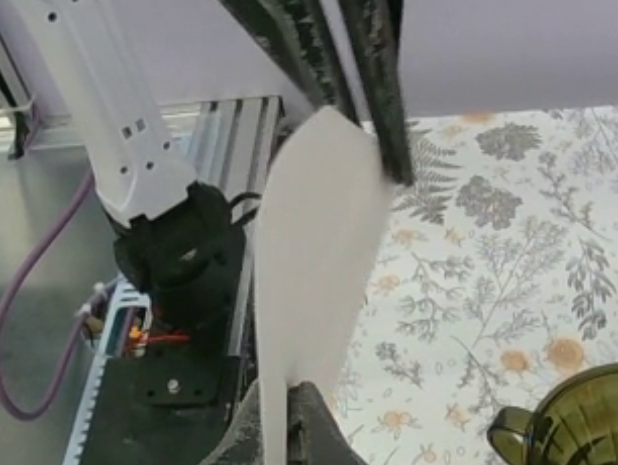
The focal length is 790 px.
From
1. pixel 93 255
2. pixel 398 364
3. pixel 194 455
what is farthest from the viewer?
pixel 93 255

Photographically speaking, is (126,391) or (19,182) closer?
(126,391)

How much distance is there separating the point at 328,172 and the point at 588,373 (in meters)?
0.244

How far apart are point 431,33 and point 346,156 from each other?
71.4 cm

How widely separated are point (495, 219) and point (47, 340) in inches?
16.40

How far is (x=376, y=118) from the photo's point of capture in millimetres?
165

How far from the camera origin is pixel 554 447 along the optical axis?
350mm

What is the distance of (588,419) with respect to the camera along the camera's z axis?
1.177ft

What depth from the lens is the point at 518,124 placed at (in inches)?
31.91

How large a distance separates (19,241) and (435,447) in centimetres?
47.2

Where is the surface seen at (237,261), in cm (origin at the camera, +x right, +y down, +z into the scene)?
(-6.2, 2.6, 68.9)

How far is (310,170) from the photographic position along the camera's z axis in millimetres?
154

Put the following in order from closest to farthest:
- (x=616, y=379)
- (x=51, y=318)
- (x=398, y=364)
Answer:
(x=616, y=379)
(x=398, y=364)
(x=51, y=318)

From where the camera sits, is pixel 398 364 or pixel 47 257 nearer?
pixel 398 364

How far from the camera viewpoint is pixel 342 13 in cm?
15.7

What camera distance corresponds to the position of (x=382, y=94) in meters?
0.162

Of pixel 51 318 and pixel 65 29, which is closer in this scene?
pixel 65 29

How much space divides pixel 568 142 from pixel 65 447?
21.29 inches

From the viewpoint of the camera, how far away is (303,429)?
0.114 metres

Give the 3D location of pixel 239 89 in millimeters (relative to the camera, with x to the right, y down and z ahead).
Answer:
(-79, -159, 912)

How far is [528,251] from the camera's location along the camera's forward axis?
68.8 centimetres

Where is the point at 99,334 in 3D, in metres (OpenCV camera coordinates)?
(-0.184, 0.090, 0.690)

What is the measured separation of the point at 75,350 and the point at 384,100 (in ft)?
1.886
